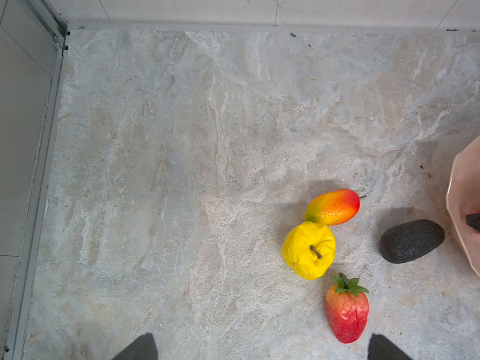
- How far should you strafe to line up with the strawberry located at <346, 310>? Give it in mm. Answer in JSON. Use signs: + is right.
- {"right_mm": 104}
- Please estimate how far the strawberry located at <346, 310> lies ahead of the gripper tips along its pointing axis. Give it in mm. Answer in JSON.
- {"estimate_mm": 139}
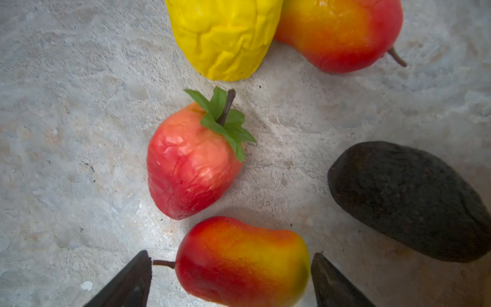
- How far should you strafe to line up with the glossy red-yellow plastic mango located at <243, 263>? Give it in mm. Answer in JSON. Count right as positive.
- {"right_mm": 3}
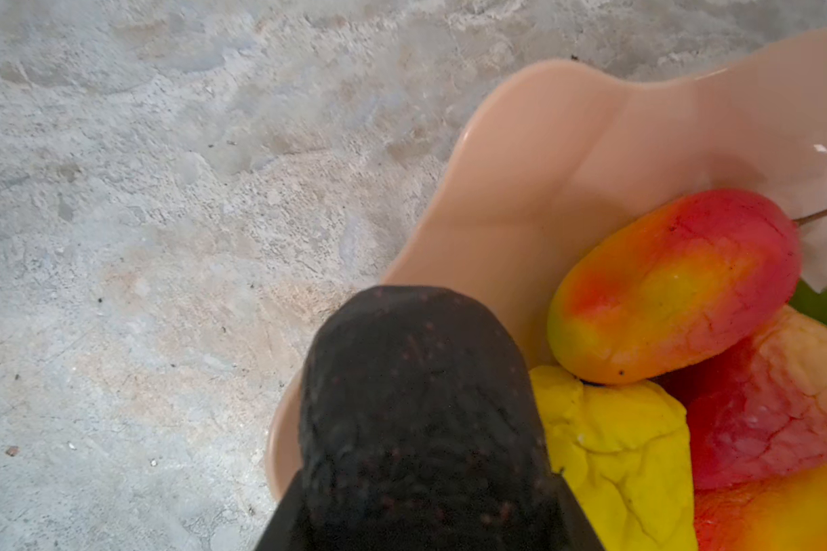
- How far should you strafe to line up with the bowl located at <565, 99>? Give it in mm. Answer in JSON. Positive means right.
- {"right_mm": 31}
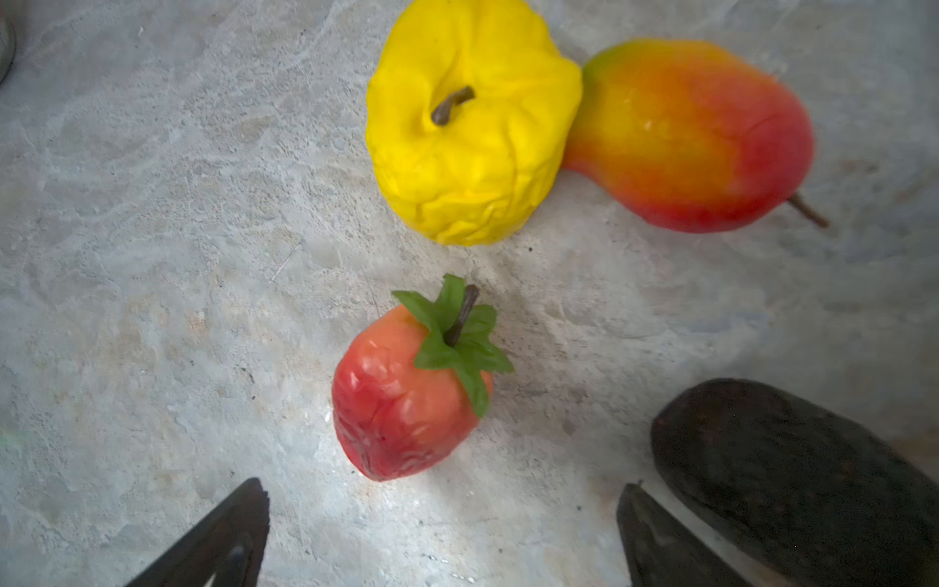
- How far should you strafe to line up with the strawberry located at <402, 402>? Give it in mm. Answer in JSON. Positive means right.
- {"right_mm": -16}
